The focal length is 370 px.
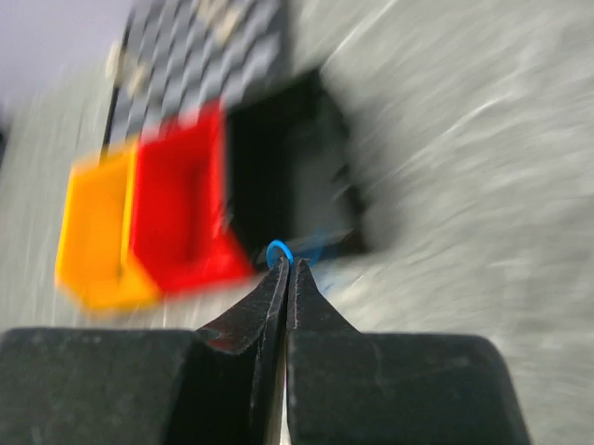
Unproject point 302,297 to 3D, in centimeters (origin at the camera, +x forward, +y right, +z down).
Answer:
(9.9, 0.2, 2.0)

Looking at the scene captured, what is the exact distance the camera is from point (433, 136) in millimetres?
349

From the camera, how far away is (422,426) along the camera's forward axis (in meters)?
0.028

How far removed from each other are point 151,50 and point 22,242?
39.1cm

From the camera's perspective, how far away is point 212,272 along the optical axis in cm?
37.1

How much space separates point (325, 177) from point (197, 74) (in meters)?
0.258

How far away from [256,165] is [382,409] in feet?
1.257

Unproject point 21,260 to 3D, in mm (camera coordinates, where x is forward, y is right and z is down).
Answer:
(618, -461, 63)

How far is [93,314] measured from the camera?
49.7 cm

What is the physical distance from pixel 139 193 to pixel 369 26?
0.325 meters

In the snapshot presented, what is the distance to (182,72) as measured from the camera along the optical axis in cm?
52.5

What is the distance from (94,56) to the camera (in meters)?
0.709

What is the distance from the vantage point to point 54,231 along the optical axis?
23.50 inches

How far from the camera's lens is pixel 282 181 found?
0.412 m

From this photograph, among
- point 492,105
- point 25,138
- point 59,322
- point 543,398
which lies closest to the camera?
point 543,398

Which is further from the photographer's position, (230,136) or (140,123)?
(140,123)

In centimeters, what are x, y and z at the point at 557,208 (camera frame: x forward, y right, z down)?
(28.4, 20.7, -1.1)

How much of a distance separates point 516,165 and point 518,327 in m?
0.134

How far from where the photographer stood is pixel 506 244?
29.4 cm

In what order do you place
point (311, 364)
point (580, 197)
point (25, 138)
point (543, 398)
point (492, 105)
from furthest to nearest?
point (25, 138) > point (492, 105) > point (580, 197) > point (543, 398) > point (311, 364)

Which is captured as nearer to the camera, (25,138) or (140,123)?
(140,123)

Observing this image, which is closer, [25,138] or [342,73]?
[342,73]

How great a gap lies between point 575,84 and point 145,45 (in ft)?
1.932
